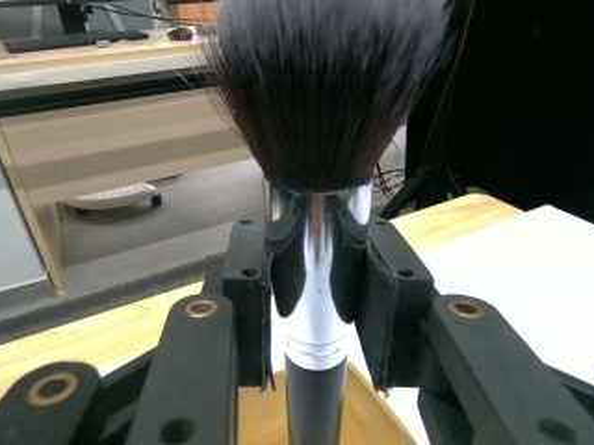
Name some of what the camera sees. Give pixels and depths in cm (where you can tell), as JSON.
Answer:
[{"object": "cream square cup", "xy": [349, 418]}, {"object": "makeup brush", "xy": [318, 251], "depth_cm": 8.6}]

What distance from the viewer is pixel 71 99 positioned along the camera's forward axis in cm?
84.1

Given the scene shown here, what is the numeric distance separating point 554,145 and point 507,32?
14.84 inches

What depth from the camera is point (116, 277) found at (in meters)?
1.398

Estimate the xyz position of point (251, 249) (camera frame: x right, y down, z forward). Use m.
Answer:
(-0.010, 0.006, 0.089)

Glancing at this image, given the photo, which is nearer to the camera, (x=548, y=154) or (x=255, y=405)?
(x=255, y=405)

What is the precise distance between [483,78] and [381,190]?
2.248 feet

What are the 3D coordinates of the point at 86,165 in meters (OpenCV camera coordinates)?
(-0.662, -0.178, 1.218)

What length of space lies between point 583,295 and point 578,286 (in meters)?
0.014

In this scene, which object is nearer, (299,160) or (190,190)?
(299,160)

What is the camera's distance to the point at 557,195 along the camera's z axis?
1338 mm

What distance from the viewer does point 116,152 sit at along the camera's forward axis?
124.4 cm

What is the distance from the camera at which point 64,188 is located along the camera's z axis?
3.988 ft

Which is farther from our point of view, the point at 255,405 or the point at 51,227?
the point at 51,227

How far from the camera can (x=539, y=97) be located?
4.257ft

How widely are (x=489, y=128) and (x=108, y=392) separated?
1.605 meters

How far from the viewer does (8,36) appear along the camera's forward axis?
1518 mm

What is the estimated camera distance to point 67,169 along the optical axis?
3.925 feet
